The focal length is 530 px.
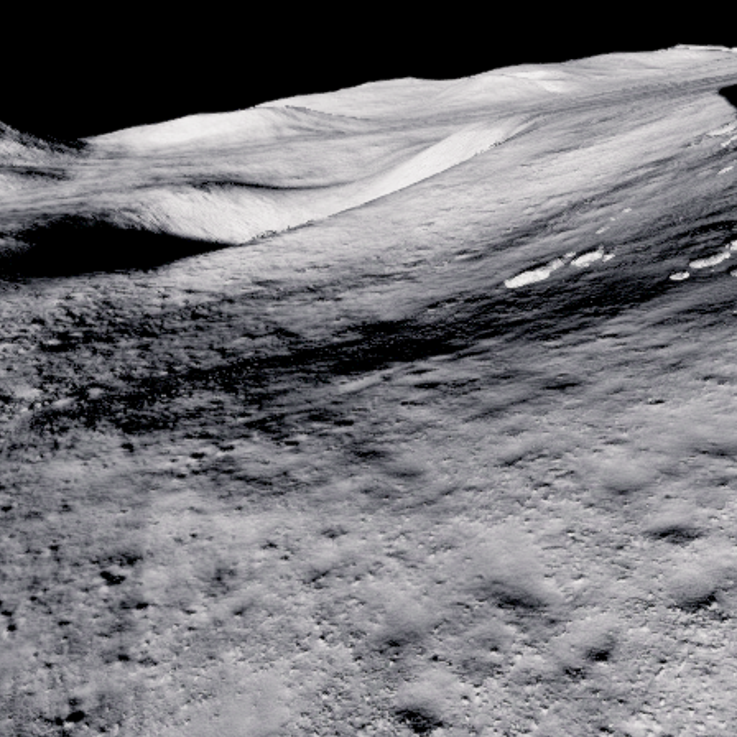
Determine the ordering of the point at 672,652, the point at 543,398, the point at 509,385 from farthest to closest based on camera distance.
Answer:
the point at 509,385, the point at 543,398, the point at 672,652

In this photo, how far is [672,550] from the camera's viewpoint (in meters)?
7.12

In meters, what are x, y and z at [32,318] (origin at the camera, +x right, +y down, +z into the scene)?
(-24.91, -3.94, 41.22)

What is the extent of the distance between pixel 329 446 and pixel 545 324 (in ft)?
24.9

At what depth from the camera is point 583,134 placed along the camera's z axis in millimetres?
49422

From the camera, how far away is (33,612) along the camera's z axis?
11562 mm

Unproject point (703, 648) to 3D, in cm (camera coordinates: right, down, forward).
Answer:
(384, 319, 595)

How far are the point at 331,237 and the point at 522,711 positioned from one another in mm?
45468

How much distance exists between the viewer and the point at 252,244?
2082 inches

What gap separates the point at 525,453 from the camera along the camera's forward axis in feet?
33.6

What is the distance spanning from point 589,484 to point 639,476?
80 centimetres

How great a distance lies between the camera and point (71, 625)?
1082 centimetres

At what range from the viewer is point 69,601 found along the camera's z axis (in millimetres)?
11548

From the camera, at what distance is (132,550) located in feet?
41.3

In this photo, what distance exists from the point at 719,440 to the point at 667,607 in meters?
3.36

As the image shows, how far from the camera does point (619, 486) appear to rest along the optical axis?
8.48m

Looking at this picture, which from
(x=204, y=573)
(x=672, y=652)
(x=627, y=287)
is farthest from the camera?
(x=627, y=287)

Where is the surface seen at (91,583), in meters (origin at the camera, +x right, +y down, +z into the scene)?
(-5.78, 4.46, 11.91)

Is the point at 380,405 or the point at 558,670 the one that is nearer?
the point at 558,670

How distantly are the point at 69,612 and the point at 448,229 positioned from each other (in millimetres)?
35604

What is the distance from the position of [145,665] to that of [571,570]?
7.04 meters

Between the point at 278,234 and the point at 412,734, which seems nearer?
the point at 412,734

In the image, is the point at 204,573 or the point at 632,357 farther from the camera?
the point at 632,357
